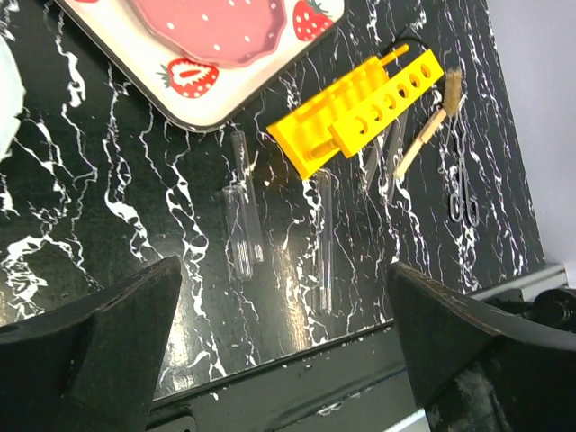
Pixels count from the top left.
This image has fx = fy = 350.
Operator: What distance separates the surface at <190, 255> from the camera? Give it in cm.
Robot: 35.2 cm.
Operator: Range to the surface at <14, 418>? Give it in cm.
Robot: 6.1 cm.
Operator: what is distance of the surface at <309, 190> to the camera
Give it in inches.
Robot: 17.3 in.
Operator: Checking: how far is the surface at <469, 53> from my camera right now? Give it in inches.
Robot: 27.5 in.
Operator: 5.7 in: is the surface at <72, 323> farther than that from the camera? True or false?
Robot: False.
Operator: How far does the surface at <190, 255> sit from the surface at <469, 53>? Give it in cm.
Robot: 68.5 cm.
